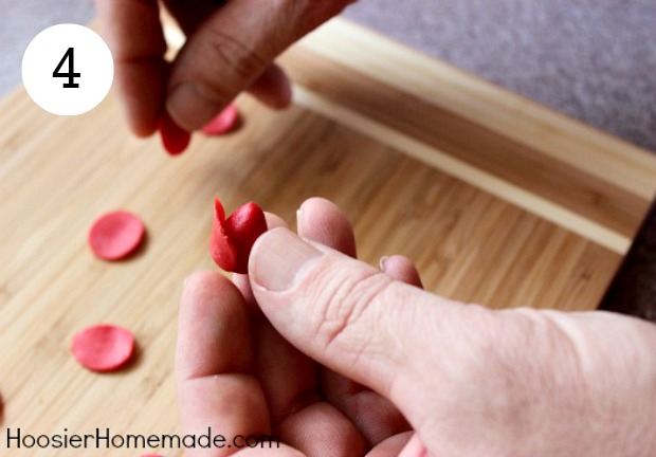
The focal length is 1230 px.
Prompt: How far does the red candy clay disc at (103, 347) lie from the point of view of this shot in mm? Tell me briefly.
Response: 373 mm from the camera.

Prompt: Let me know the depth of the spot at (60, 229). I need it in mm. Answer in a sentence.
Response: The depth is 402 mm.

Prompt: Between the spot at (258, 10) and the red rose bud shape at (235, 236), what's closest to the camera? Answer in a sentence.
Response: Pretty sure it's the red rose bud shape at (235, 236).

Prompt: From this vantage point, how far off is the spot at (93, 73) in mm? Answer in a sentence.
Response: I'd say 416 mm.

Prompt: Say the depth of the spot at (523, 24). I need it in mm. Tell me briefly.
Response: About 521 mm.

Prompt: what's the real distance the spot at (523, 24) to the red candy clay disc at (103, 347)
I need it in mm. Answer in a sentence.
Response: I get 244 mm.

